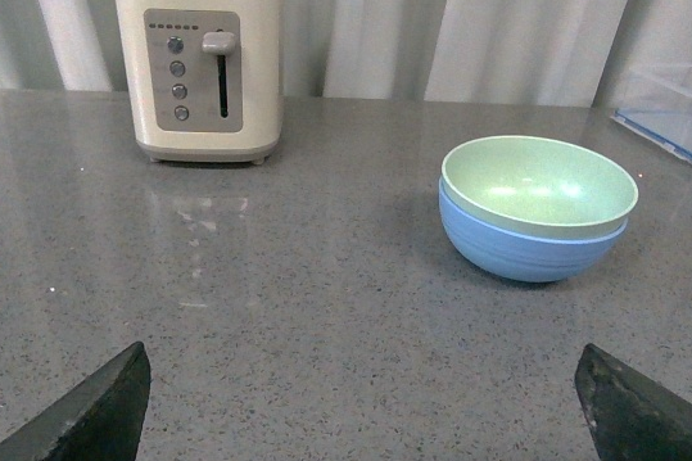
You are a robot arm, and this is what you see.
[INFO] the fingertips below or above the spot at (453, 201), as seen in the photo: below
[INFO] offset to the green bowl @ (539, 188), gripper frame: 7.1 inches to the right, 3.7 inches down, 12.4 inches forward
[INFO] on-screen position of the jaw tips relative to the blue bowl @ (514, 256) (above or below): below
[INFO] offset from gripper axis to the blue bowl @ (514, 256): 5.0 inches to the right, 4.0 inches down
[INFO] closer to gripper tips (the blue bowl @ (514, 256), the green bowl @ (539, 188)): the blue bowl
